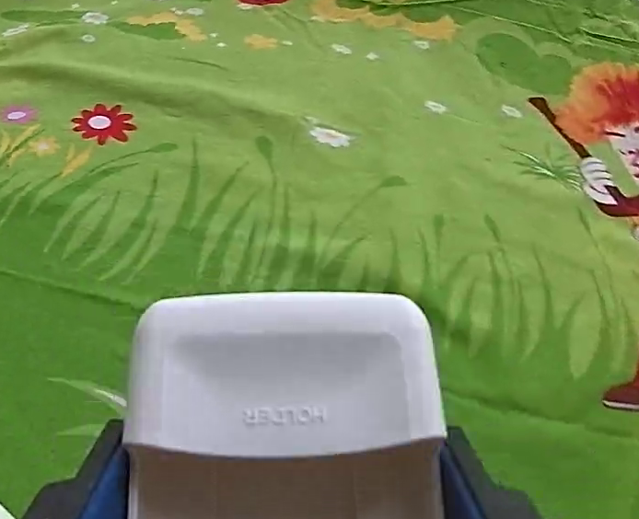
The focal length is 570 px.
Query: Has the spot at (205, 361) got more than 62 mm of space between it and the camera?
A. No
B. Yes
Result: B. Yes
Query: Has the spot at (467, 88) got more than 200 mm of space between it and the camera?
A. No
B. Yes
Result: B. Yes
Query: Has the spot at (300, 104) got more than 500 mm of space between it and the camera?
A. Yes
B. No
Result: B. No
Query: Has the spot at (195, 517) got more than 210 mm of space between it and the camera?
A. No
B. Yes
Result: A. No
